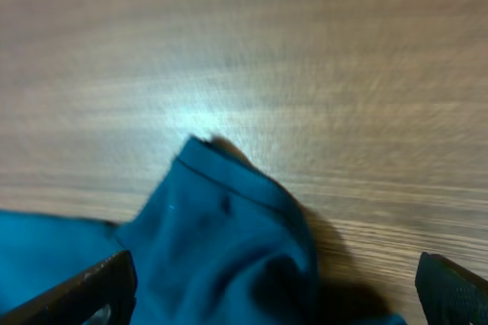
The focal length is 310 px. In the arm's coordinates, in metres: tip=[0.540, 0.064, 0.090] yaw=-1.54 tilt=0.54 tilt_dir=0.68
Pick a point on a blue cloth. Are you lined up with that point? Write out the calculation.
Blue cloth: at (216, 238)
Going straight down, the gripper lands at: (339, 211)
Offset right in the image ≈ -0.080 m
Offset up in the image ≈ -0.024 m
Image right, in the arm's axes = (cos(yaw), sin(yaw)) = (cos(-1.54), sin(-1.54)) = (0.031, -1.000)
Image up, in the arm's axes = (-sin(yaw), cos(yaw)) = (1.000, 0.031)
Move = offset right × image right + offset up × image up = -0.080 × (0.031, -1.000) + (-0.024) × (1.000, 0.031) = (-0.026, 0.079) m
New position = tip + move = (0.540, 0.064) + (-0.026, 0.079) = (0.514, 0.143) m
Length of the move = √((-0.026)² + 0.079²) = 0.083 m
Lined up (within 0.02 m)? 0.083 ≥ 0.02, so no
